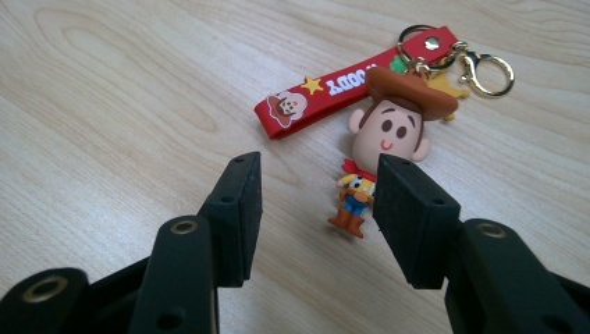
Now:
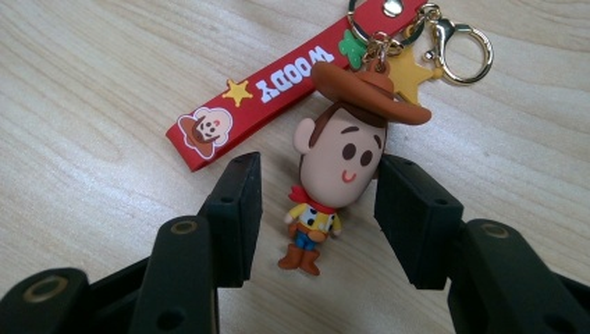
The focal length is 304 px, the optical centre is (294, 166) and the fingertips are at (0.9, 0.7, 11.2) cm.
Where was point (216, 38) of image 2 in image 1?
[292, 48]
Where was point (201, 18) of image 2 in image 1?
[281, 35]
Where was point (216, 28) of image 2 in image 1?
[294, 42]
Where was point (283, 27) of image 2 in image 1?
[347, 44]
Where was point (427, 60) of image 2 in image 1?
[463, 82]
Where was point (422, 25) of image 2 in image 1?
[454, 58]
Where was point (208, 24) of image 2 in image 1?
[286, 39]
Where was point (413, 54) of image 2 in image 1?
[449, 79]
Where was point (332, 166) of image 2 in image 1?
[374, 138]
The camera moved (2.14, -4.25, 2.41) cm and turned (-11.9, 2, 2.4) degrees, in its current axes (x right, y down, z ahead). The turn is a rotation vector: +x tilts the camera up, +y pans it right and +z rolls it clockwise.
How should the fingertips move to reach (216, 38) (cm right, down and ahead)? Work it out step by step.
Match in image 1: (292, 48)
Lens distortion: small
Without the rotation = (292, 48) rotated by (11.9, -2, -2.4) degrees = (274, -32)
Disparity in y = -32 − 38 = -70 px
Pixels from centre = -32 − 166 = -198 px
Depth = (focal length × move down − pixels from centre × move ahead) ÷ disparity = (304 × (-4.25) − (-198) × 2.41) ÷ (-70) = (-1292 − (-477.18)) ÷ (-70) = -814.82 ÷ (-70) = 11.6 cm
Right of the camera = (x − centre x) × depth ÷ focal length = (216 − 294) × 11.6 ÷ 304 = -3.0 cm
Down from the camera = (y − centre y) × depth ÷ focal length = (38 − 166) × 11.6 ÷ 304 = -4.9 cm
From the fingertips = (right, down, depth) − fingertips = (-3.0, -4.9, 11.6) − (0.9, 0.7, 11.2) = (-3.9, -5.6, 0.4) cm
Between the fingers? no
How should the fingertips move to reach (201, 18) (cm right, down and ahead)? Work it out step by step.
Match in image 1: (281, 35)
Lens distortion: small
Without the rotation = (281, 35) rotated by (11.9, -2, -2.4) degrees = (260, -48)
Disparity in y = -48 − 18 = -66 px
Pixels from centre = -48 − 166 = -214 px
Depth = (focal length × move down − pixels from centre × move ahead) ÷ disparity = (304 × (-4.25) − (-214) × 2.41) ÷ (-66) = (-1292 − (-515.74)) ÷ (-66) = -776.26 ÷ (-66) = 11.8 cm
Right of the camera = (x − centre x) × depth ÷ focal length = (201 − 294) × 11.8 ÷ 304 = -3.6 cm
Down from the camera = (y − centre y) × depth ÷ focal length = (18 − 166) × 11.8 ÷ 304 = -5.7 cm
From the fingertips = (right, down, depth) − fingertips = (-3.6, -5.7, 11.8) − (0.9, 0.7, 11.2) = (-4.5, -6.4, 0.6) cm
Between the fingers? no
